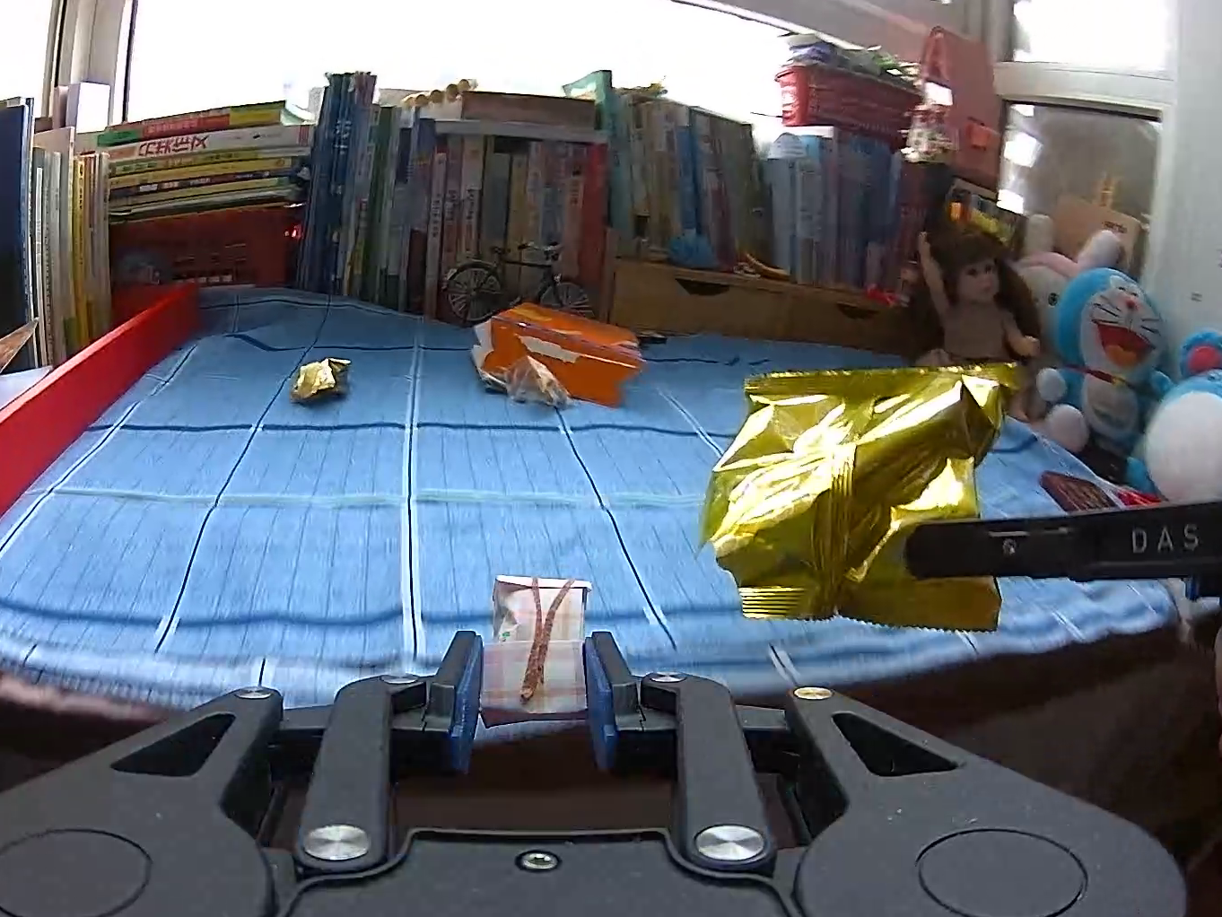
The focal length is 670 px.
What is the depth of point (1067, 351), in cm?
64.4
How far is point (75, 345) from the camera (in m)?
0.553
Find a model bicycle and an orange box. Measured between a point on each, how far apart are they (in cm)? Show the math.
Model bicycle: pixel (520, 285), depth ≈ 77.8 cm
Orange box: pixel (570, 353), depth ≈ 56.0 cm
Offset across the image ≈ 13.6 cm
Depth offset = 77.8 - 56.0 = 21.8 cm
Distance = sqrt(offset across the image^2 + depth offset^2) = sqrt(13.6^2 + 21.8^2) = 25.7 cm
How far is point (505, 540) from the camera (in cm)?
34.4
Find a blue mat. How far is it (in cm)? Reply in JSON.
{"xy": [292, 478], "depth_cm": 38.0}
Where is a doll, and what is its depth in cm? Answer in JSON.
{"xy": [973, 308], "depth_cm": 74.3}
